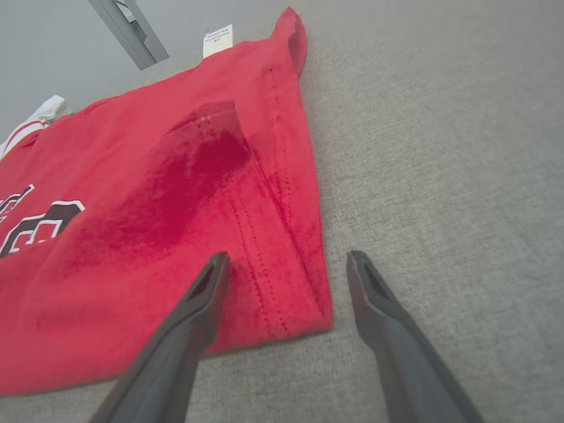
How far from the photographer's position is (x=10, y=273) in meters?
0.154

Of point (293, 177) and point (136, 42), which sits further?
point (136, 42)

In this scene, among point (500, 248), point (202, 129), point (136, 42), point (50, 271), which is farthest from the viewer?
point (136, 42)

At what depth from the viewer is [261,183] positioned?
0.124 meters

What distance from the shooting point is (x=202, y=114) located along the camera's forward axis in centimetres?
11.2

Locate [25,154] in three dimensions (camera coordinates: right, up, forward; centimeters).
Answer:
(-22.1, 4.9, 24.4)

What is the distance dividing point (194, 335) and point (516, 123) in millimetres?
135

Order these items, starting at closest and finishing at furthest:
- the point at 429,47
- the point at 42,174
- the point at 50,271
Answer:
1. the point at 50,271
2. the point at 429,47
3. the point at 42,174

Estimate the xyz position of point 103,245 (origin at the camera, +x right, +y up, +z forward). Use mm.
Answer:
(-80, -16, 130)

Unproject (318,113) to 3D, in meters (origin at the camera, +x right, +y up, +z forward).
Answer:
(0.019, 0.052, 0.154)

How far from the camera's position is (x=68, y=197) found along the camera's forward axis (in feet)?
0.597

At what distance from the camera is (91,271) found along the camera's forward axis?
0.131 m

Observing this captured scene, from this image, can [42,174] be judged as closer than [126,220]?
No

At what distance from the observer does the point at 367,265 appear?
91mm

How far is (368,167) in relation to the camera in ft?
0.400

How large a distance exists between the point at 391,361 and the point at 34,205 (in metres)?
0.233

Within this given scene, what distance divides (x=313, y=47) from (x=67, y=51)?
0.649 m

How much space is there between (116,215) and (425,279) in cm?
12.4

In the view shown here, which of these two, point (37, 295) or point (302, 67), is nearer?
point (37, 295)

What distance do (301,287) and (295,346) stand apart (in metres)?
0.019

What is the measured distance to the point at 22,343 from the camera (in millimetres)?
128

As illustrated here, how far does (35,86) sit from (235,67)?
71.0 centimetres

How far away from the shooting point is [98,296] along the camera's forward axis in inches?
4.86
